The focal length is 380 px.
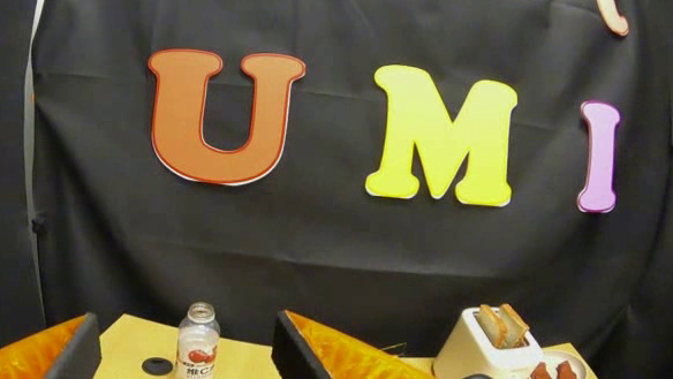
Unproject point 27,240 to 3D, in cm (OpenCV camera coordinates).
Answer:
(-67.2, 14.7, 60.0)

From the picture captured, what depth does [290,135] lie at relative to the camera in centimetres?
65.9

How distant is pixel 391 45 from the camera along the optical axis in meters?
0.663

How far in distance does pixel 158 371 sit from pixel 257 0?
80.0cm

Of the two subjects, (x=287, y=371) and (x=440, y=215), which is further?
(x=440, y=215)

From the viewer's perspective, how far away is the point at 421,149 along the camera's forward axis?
69.5cm

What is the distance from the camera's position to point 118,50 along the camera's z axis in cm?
59.0

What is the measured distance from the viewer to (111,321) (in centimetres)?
68.6

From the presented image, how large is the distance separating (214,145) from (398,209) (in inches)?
14.74

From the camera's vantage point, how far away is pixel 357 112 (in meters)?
0.671

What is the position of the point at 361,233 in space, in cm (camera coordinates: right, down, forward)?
(5.0, 9.4, 70.6)

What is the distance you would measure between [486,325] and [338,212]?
1.198 feet

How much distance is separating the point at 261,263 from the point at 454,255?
40.2 centimetres

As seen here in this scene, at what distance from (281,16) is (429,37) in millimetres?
296

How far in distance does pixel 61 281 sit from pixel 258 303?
47.5 cm

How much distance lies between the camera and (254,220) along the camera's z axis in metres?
0.671

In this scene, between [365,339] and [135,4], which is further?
[365,339]

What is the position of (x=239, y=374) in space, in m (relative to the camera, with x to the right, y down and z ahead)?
(-0.141, 0.374, 0.561)

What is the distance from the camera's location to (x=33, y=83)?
55.2cm

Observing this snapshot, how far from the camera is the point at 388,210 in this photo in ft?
2.318
